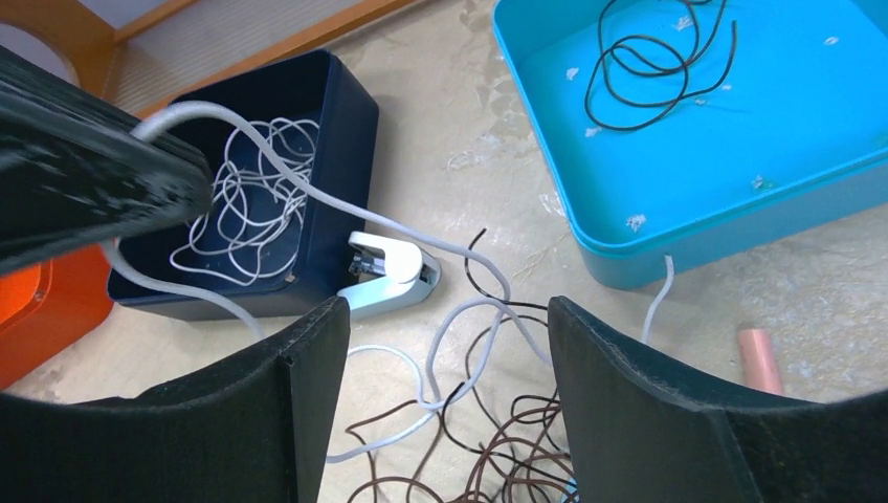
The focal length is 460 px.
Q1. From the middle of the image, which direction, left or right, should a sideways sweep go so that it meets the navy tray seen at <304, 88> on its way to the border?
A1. left

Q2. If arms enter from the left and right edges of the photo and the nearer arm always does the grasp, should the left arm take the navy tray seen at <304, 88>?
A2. yes

